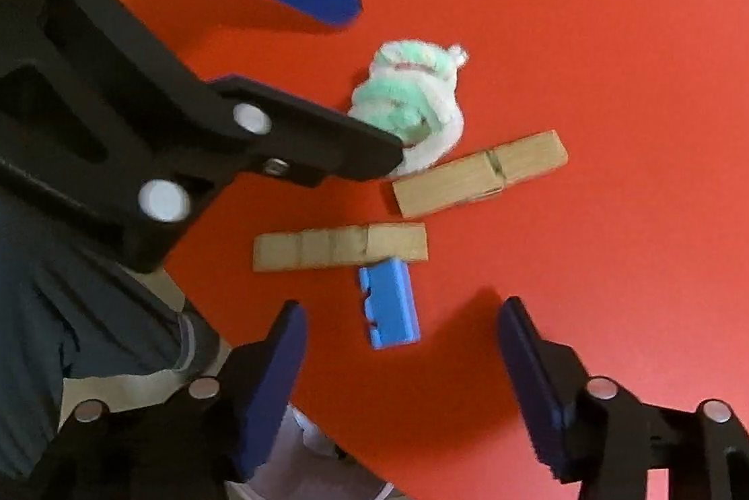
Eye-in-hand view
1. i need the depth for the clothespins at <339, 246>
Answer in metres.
0.132m
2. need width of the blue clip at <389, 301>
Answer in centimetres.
1.6cm
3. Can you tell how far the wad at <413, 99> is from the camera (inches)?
4.6in
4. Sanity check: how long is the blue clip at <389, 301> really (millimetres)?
26mm
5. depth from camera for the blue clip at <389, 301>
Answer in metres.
0.123m
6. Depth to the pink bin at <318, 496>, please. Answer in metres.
0.387m
